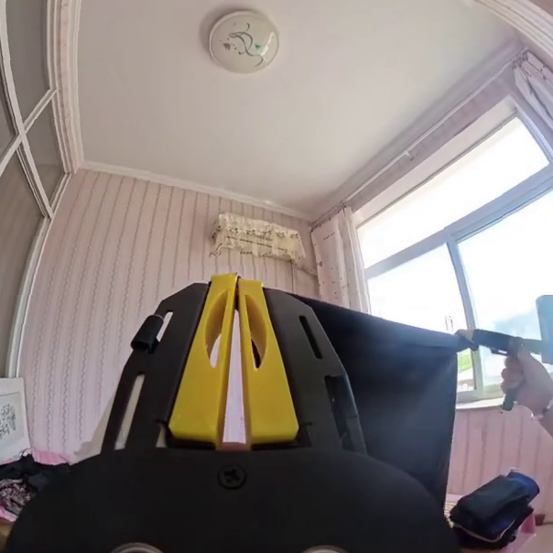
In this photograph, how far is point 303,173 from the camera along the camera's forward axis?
2.769 m

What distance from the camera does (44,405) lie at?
1324 mm

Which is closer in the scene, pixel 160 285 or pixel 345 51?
pixel 345 51

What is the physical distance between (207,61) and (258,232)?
73.51 inches

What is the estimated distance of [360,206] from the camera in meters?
3.130

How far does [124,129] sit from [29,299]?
1727mm

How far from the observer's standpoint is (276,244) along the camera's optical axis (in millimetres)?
3080

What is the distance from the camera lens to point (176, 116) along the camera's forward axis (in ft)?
6.090

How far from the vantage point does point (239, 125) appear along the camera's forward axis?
2.065 meters

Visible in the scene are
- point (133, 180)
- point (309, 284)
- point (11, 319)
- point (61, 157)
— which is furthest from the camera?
point (309, 284)

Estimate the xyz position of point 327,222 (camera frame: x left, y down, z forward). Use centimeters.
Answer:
(-69.1, -72.6, 341.7)

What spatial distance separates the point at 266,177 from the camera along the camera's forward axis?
276.8 centimetres

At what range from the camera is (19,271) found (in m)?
1.405

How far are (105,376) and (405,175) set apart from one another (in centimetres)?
352.7

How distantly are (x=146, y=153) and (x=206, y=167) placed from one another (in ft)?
2.087

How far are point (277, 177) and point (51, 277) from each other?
8.215 ft

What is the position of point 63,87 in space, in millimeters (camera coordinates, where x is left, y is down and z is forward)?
(1587, -1490, 1209)

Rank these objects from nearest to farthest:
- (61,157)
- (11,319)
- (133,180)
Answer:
(11,319), (61,157), (133,180)

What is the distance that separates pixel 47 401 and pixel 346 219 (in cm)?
361.0

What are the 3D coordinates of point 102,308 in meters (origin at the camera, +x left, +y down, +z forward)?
(1.466, 0.274, 1.854)

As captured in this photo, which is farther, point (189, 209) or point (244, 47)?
point (189, 209)

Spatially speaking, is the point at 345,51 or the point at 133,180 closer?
the point at 345,51

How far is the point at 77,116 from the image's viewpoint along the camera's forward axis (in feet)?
5.149
